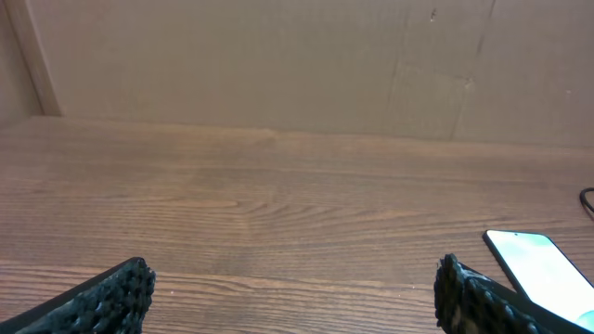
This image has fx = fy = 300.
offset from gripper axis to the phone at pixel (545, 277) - Right 26 cm, down 17 cm.
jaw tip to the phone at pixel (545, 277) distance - 34 cm.
